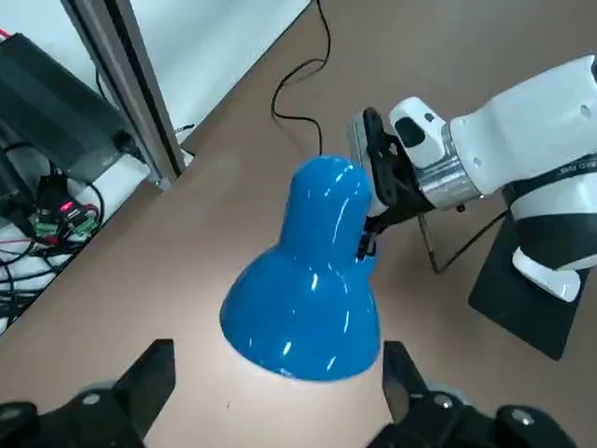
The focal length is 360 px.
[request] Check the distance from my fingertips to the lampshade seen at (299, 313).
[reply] 5.8 centimetres
